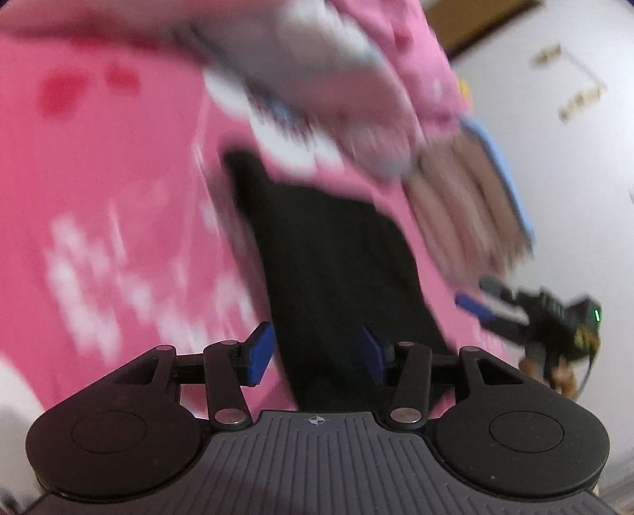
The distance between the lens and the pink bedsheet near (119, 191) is 147 mm.
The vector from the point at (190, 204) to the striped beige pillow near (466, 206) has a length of 472 mm.
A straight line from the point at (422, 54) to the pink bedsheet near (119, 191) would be 513 mm long.
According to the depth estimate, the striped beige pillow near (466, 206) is 489 mm from the camera.
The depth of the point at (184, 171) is 194 mm.
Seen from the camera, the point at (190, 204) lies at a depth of 184 mm.
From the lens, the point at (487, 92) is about 1461 mm away.
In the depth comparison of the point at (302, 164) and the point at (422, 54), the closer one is the point at (302, 164).
